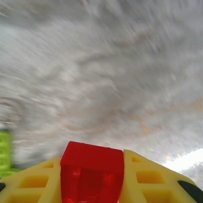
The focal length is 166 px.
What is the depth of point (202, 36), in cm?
14.0
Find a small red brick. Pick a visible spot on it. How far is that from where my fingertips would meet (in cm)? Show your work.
Where the fingertips would meet: at (90, 164), depth ≈ 9.3 cm
Small red brick: at (92, 171), depth ≈ 7.2 cm
Forward = object depth − fingertip depth = 7.2 − 9.3 = -2.1 cm
Right of the fingertips ≈ 0.1 cm
Down from the fingertips ≈ -0.5 cm
Distance = √(forward² + right² + down²) = √((-2.1)² + 0.1² + (-0.5)²) = 2.2 cm
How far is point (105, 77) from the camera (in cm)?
17.1
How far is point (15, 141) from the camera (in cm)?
22.0
